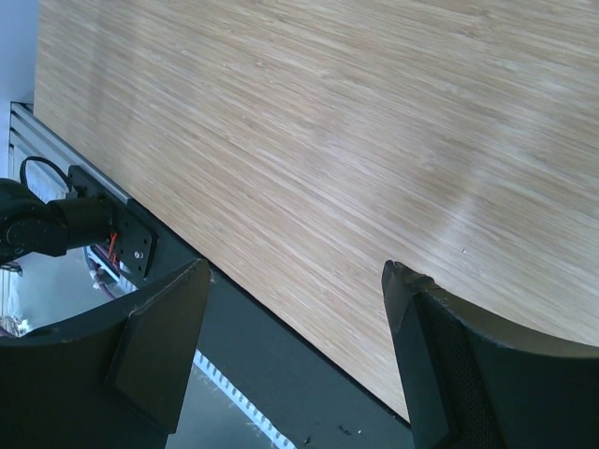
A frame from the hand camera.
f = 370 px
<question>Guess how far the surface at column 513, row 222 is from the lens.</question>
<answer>9.1 inches.</answer>
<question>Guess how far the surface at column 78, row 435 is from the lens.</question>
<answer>2.7 inches.</answer>
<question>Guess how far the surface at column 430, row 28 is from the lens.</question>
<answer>9.4 inches.</answer>
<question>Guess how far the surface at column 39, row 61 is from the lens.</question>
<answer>20.9 inches.</answer>
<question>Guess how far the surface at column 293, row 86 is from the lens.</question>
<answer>11.9 inches.</answer>
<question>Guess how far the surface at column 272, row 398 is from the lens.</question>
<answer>14.6 inches.</answer>
